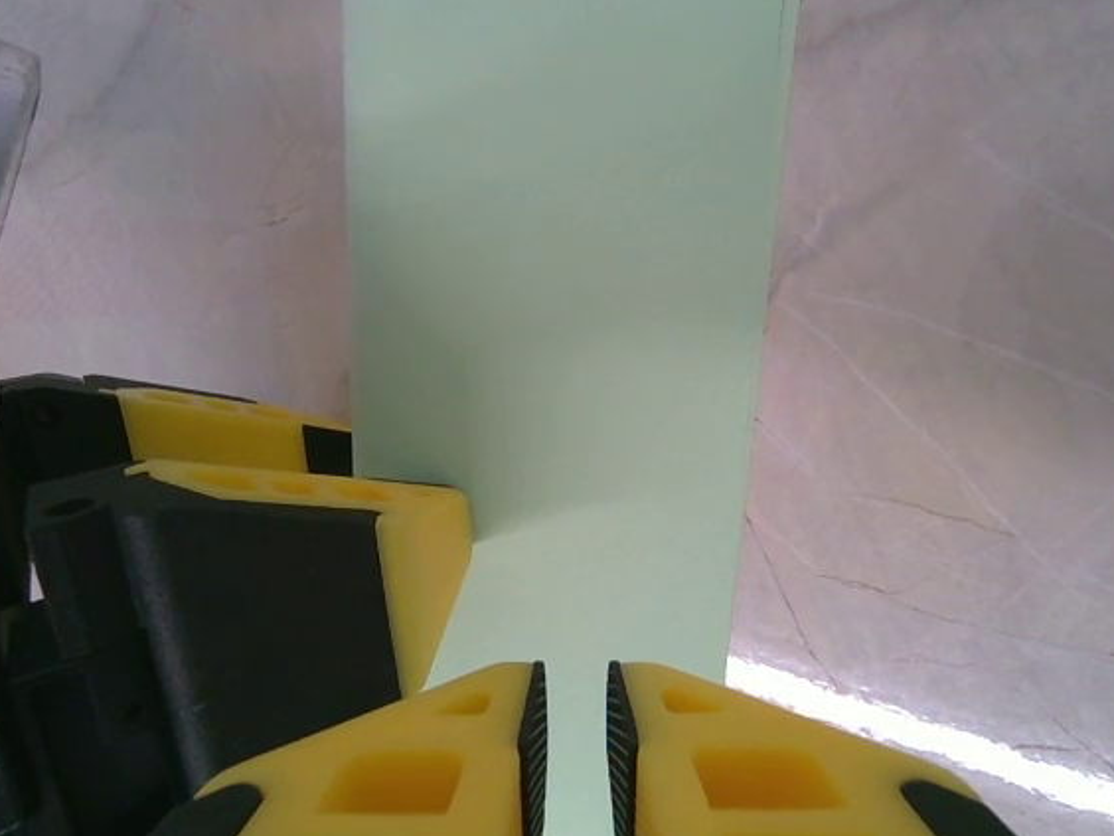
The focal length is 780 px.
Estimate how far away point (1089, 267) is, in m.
0.113
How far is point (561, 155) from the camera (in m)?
0.149
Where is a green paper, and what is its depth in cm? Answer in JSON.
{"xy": [565, 103], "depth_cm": 14.6}
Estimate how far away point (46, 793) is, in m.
0.109
